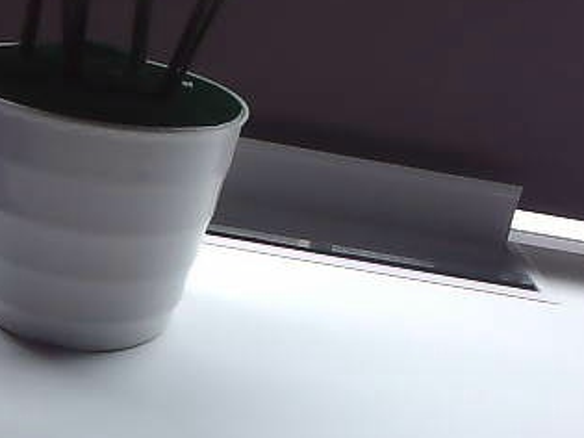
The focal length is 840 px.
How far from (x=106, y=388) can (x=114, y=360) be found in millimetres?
28

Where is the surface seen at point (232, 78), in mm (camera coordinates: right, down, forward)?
(-51, -118, 726)

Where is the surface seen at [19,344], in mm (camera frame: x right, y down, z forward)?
(-144, 65, 429)

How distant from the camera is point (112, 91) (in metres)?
0.447

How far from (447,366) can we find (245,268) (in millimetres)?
158

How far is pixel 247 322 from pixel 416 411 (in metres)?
0.117

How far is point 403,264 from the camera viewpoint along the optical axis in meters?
0.659

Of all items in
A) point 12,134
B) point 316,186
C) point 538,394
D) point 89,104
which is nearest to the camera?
point 12,134

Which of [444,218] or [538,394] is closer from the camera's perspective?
[538,394]

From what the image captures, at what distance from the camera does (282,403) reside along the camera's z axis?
0.436 m

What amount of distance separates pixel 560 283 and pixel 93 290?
16.71 inches

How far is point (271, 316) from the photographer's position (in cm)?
52.8

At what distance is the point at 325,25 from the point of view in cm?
71.6

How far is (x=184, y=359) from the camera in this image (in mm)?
454

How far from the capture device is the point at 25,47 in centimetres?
46.4

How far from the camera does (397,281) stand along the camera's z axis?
630mm

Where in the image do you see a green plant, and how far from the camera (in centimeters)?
(89,199), 38.6 centimeters

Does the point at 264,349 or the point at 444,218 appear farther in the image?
the point at 444,218
